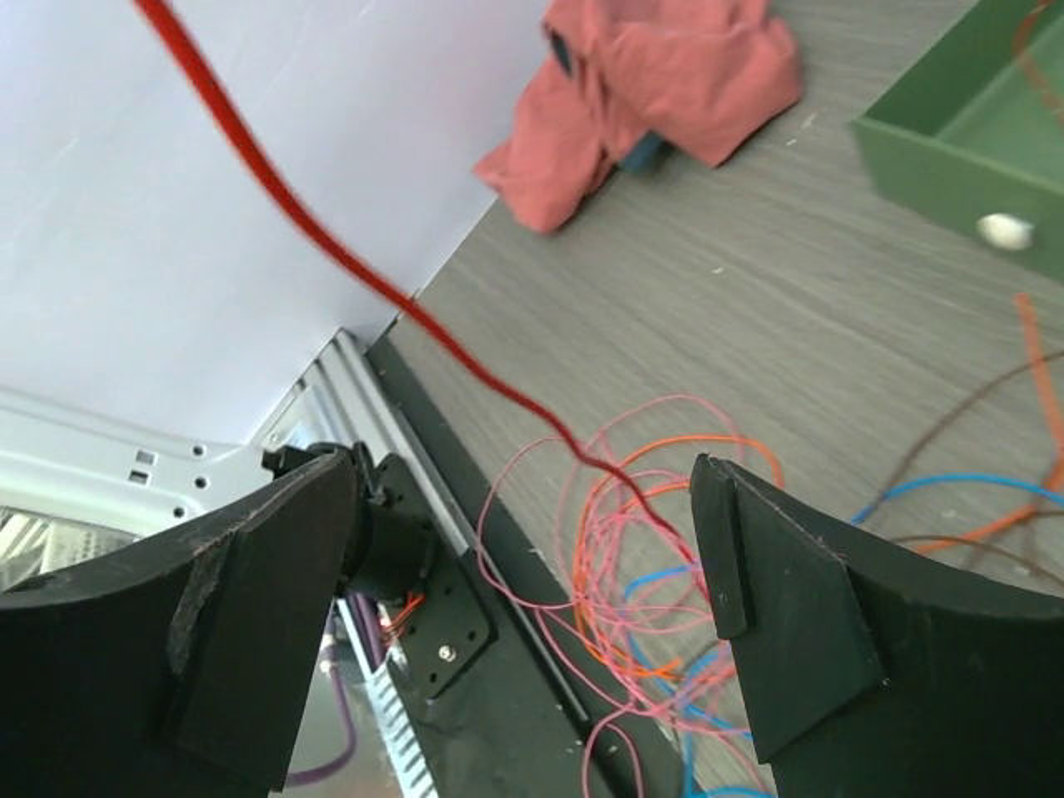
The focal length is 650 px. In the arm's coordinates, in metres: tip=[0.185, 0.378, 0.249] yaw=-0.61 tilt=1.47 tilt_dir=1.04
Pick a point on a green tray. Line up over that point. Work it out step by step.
Green tray: pixel (933, 167)
Going straight down, the gripper lands at: (823, 649)
Offset right in the image ~ 0.115 m
Offset up in the image ~ 0.194 m
Image right, in the arm's axes = (cos(yaw), sin(yaw)) = (cos(-0.61), sin(-0.61)) = (0.820, -0.573)
Image up, in the arm's axes = (-sin(yaw), cos(yaw)) = (0.573, 0.820)
Move = offset right * image right + offset up * image up = 0.115 * (0.820, -0.573) + 0.194 * (0.573, 0.820) = (0.205, 0.093) m
Target = tip + move = (0.185, 0.378) + (0.205, 0.093) = (0.390, 0.471) m
Length of the move = sqrt(0.205**2 + 0.093**2) = 0.225 m
Already lined up (within 0.02 m)? 0.225 >= 0.02, so no
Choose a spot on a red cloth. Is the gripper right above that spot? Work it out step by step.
Red cloth: pixel (695, 73)
Going straight down, the gripper lands at: (823, 649)
Offset right in the image ~ 0.019 m (measured parallel to the ground, though from here the point appears left of the landing spot)
Offset up in the image ~ 0.355 m
Image right, in the arm's axes = (cos(yaw), sin(yaw)) = (cos(-0.61), sin(-0.61)) = (0.820, -0.573)
Image up, in the arm's axes = (-sin(yaw), cos(yaw)) = (0.573, 0.820)
Move = offset right * image right + offset up * image up = 0.019 * (0.820, -0.573) + 0.355 * (0.573, 0.820) = (0.219, 0.280) m
Target = tip + move = (0.185, 0.378) + (0.219, 0.280) = (0.404, 0.658) m
Length of the move = sqrt(0.219**2 + 0.280**2) = 0.355 m
Lined up (within 0.02 m)? 0.355 >= 0.02, so no
